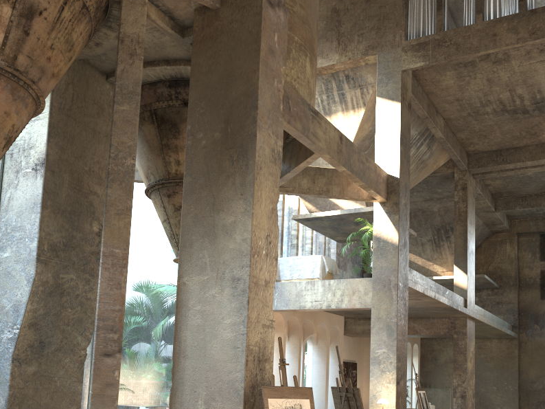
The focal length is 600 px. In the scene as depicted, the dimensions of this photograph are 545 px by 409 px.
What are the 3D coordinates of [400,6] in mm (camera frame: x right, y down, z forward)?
(3015, -4575, 15065)

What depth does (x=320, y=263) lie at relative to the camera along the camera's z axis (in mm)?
15393

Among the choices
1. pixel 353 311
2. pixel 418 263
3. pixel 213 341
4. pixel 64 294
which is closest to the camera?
pixel 213 341

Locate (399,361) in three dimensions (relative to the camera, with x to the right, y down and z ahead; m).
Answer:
(2.80, 3.42, 12.88)

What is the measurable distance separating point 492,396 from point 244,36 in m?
23.8

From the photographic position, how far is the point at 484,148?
20.2 metres

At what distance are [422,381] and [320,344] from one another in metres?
11.1

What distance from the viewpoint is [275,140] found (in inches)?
309

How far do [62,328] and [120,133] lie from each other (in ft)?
11.1

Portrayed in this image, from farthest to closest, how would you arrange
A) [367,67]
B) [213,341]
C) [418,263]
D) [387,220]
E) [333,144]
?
[418,263], [367,67], [387,220], [333,144], [213,341]

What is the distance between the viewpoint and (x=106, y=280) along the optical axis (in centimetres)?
718

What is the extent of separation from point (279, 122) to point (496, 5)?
8.54 m

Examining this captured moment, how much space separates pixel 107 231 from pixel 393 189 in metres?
8.09

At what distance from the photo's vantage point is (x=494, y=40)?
44.6 ft

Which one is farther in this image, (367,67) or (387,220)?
(367,67)

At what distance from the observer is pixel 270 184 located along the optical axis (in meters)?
7.62

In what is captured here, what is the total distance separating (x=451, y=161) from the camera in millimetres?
21030

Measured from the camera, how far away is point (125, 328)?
5046cm

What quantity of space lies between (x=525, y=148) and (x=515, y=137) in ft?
2.89

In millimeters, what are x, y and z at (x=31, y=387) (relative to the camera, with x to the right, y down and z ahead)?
(-3560, 2670, 8631)

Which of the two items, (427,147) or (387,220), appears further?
(427,147)

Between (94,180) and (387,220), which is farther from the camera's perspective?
(387,220)

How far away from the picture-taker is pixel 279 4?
8.33 m
